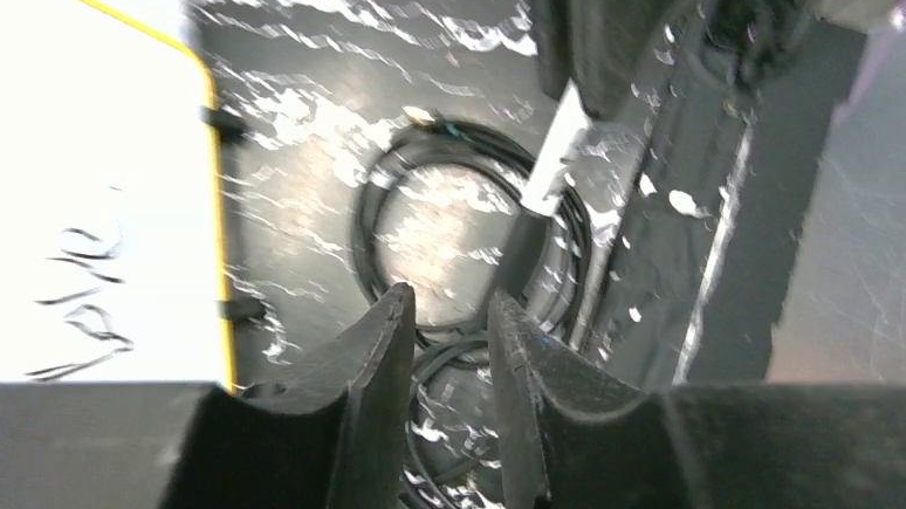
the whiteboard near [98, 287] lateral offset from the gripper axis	left by 200 mm
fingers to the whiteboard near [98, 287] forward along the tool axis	75 mm
